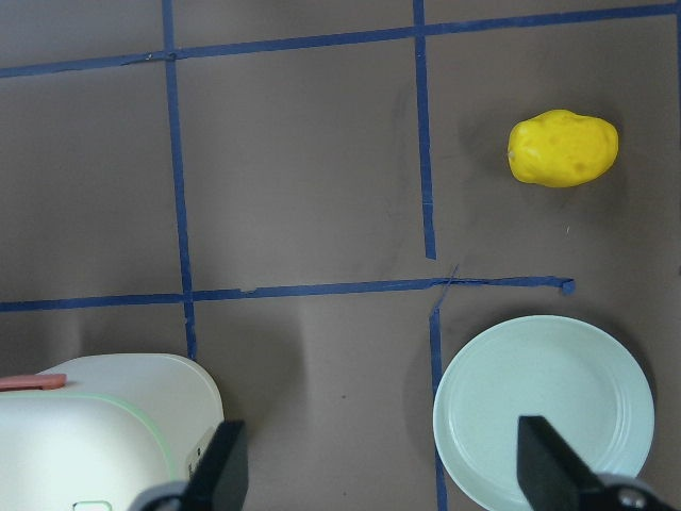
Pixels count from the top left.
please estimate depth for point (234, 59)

Close to 48.0 cm.

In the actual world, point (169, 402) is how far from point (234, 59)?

Around 32.3 cm.

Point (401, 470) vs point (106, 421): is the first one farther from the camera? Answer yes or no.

yes

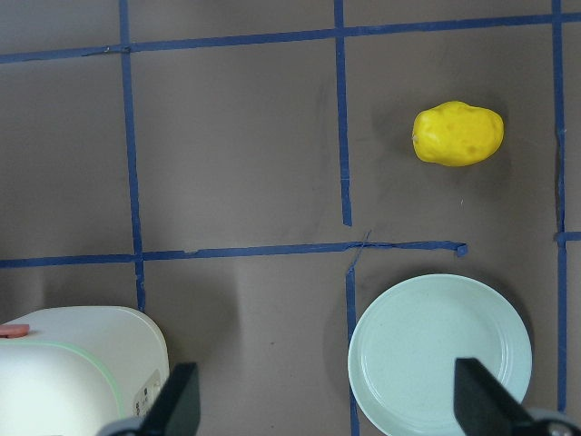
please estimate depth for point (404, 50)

Close to 46.6 cm.

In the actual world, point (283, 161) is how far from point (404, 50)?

Around 18.2 cm.

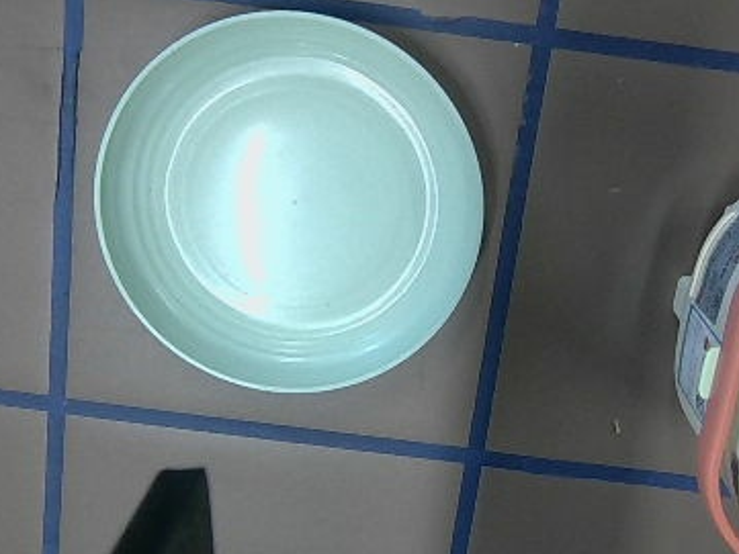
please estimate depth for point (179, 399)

Close to 54.1 cm.

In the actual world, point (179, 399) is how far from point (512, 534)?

Around 20.5 cm.

